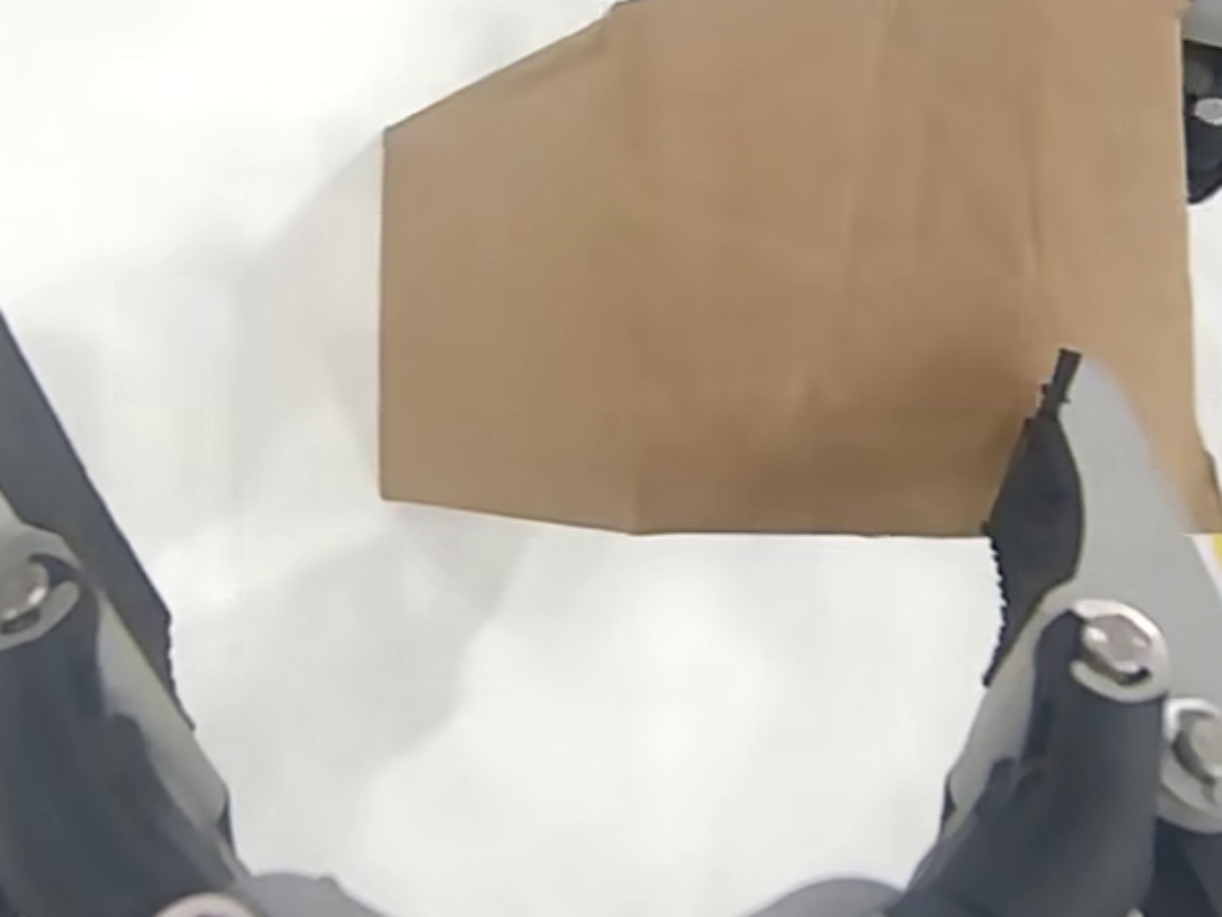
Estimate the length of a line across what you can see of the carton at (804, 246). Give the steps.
True size ≈ 13.5 cm
Opposite edges: (382, 256), (1187, 237)
Size in pixels = √((1187 − 382)² + (256 − 237)²) = 805 px
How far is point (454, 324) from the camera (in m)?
0.173
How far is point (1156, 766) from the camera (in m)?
0.073
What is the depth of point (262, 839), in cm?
17.7
